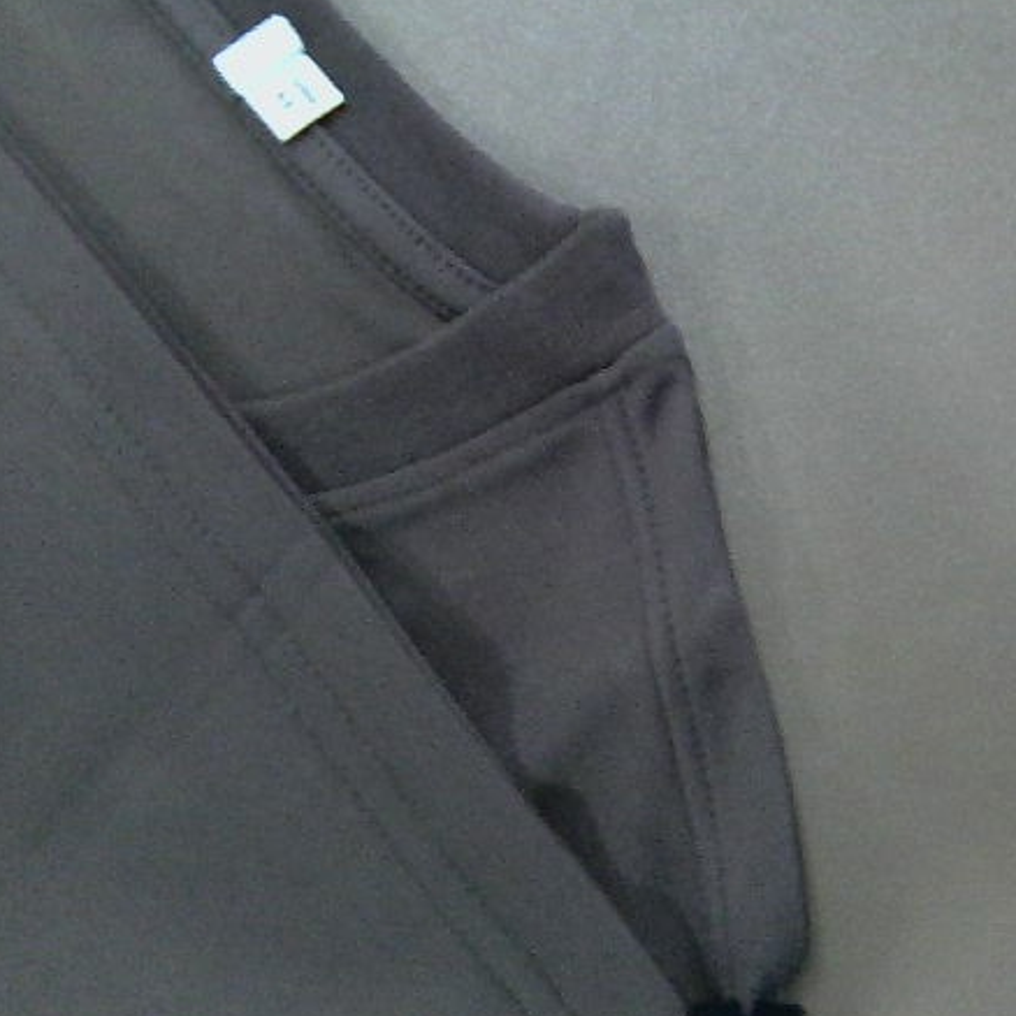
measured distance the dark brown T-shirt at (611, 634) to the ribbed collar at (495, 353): 0.046 metres.
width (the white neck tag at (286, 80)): 0.013 metres.
